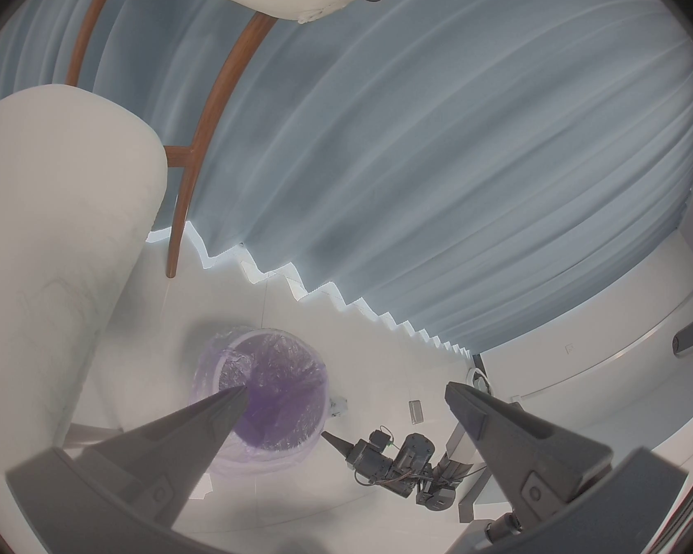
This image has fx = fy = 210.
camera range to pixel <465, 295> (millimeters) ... 1035
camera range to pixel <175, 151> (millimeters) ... 245
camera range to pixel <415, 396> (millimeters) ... 1004
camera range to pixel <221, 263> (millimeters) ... 649
